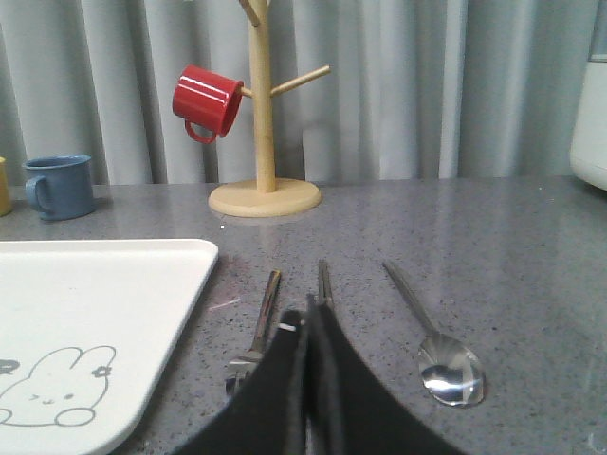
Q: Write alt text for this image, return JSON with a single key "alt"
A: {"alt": "Robot gripper over a table with cutlery, a white tray and mugs, in front of a grey curtain"}
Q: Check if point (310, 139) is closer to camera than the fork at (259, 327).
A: No.
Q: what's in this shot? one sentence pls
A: A dark gripper reaches over a grey-brown tabletop with metal cutlery, a white tray, a wooden mug stand holding a red mug, and a blue mug behind.
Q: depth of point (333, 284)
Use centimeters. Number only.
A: 38.8
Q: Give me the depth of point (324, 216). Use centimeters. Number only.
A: 55.8
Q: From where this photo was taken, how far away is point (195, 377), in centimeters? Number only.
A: 28.0
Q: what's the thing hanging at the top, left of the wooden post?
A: a red mug
